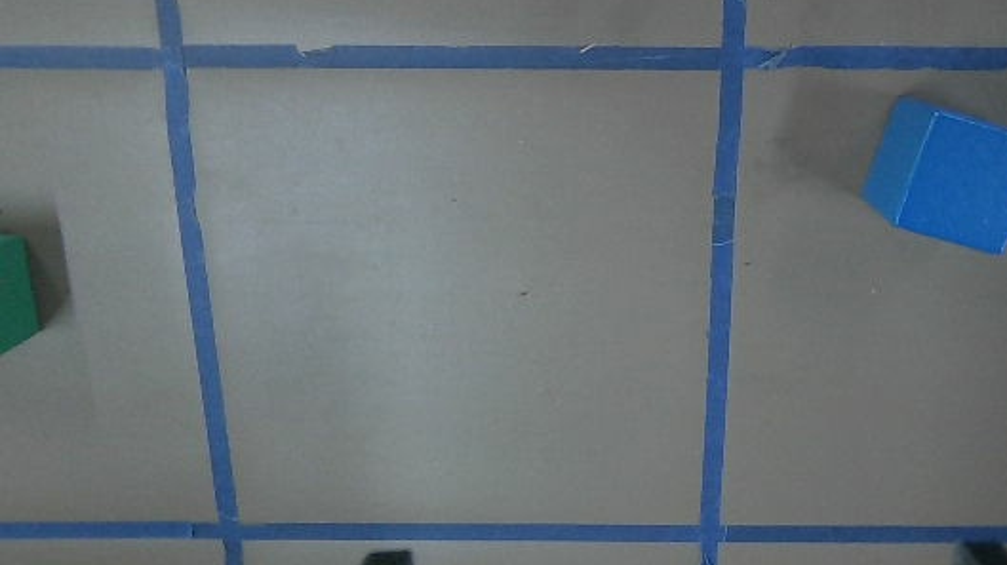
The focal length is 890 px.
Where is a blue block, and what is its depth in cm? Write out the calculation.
Position in the image: (954, 175)
Opposite edges: (935, 236), (972, 118)
Apparent size = √((972 − 935)² + (236 − 118)²) = 124 px
Actual size ≈ 4.8 cm
Distance = focal length × actual size ÷ apparent size = 890 × 4.8 ÷ 124 = 34.5 cm
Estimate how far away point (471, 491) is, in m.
0.45
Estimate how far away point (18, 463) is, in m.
0.44
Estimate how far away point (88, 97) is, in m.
0.39
